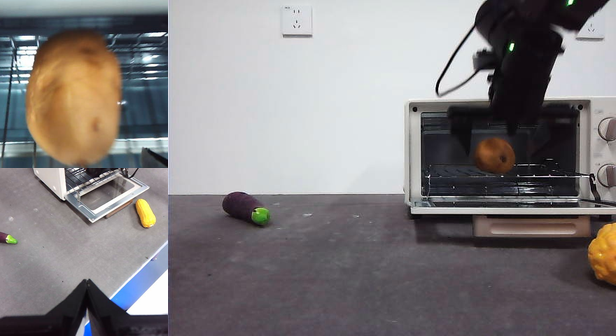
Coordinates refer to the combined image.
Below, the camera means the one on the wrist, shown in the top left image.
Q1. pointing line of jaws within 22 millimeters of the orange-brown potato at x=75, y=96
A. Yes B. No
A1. B

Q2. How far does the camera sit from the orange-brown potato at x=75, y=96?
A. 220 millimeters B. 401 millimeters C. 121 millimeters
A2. C

